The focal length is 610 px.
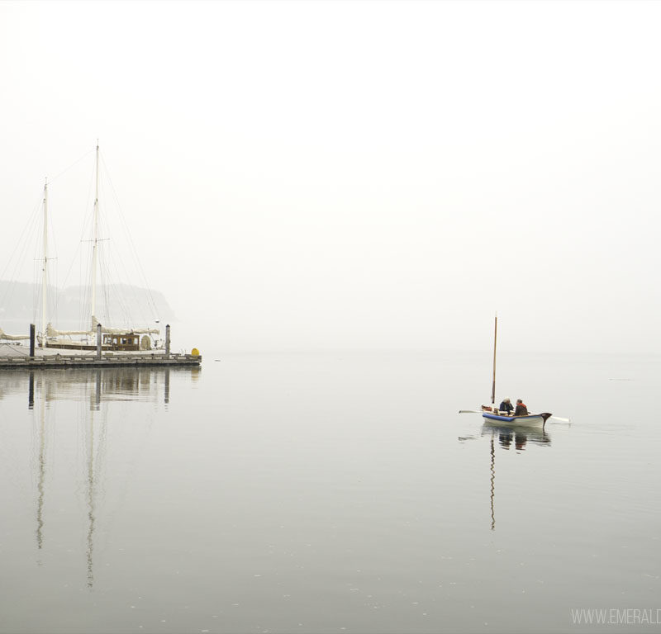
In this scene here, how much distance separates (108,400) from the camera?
50906mm

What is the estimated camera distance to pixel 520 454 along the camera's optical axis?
112 feet

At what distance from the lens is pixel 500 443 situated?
123ft

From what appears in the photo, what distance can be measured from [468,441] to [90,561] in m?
27.3

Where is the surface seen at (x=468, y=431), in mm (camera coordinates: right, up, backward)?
(9727, -8043, -42812)

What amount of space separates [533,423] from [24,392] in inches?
1714

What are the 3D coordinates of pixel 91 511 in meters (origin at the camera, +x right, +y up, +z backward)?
(-7.78, -6.33, -19.81)

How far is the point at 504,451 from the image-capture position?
34.7m

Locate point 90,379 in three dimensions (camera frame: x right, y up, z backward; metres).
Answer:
(-28.03, -7.28, -71.12)

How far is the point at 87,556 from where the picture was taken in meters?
15.7

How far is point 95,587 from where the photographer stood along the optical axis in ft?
45.4

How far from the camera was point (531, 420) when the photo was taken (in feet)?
139

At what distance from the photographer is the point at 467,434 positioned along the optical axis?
4116 cm

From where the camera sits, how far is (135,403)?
50344 millimetres

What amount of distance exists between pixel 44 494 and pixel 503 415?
30896 millimetres

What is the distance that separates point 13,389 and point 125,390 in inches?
393
